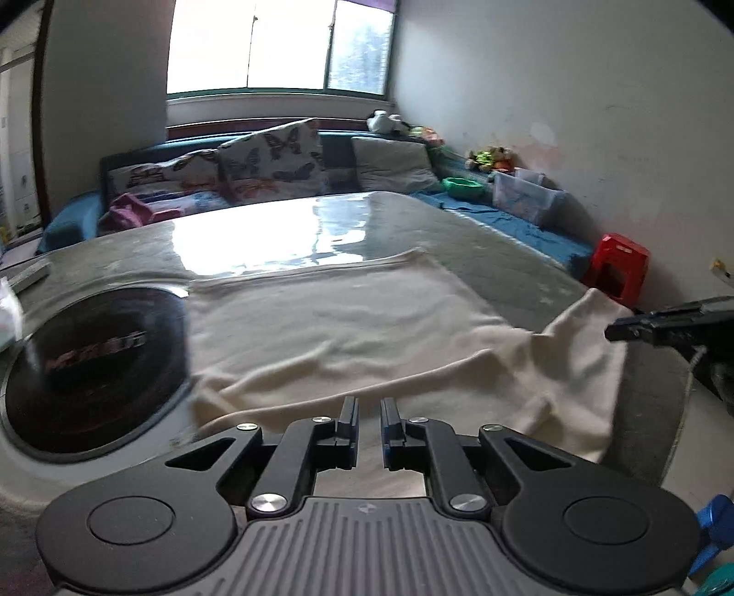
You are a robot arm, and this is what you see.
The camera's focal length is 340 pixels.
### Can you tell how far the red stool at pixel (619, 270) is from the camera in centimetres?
around 147.4 centimeters

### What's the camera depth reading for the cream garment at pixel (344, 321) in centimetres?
around 29.7 centimeters

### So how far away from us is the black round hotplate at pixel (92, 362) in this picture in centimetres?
around 22.5 centimeters

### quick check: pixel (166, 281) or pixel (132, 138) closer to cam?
pixel (166, 281)

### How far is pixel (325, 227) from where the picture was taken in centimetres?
around 50.8 centimeters

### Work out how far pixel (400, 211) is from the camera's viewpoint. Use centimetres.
around 62.8 centimeters

